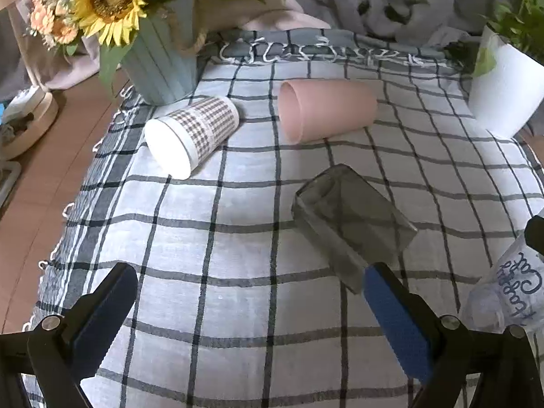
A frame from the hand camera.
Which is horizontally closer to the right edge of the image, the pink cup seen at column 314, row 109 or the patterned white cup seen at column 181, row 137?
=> The pink cup.
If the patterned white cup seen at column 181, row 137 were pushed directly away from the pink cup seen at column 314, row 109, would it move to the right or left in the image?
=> Left.
